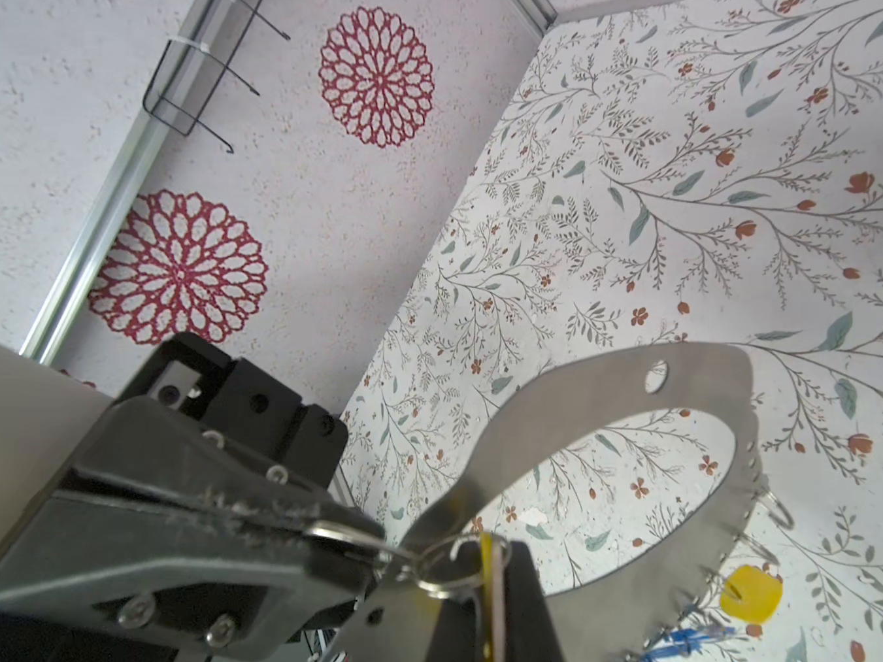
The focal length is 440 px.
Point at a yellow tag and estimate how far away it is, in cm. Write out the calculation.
Pixel: (750, 591)
Edge pixels: (740, 619), (761, 571)
Size in pixels = √((761 - 740)² + (619 - 571)²) = 52 px
Physical size ≈ 3.1 cm
Distance from the camera = focal length · physical size / size in pixels = 440 · 3.1 / 52 = 26.2 cm
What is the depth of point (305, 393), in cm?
73.6
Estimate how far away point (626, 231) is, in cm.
43.5
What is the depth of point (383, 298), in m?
0.753
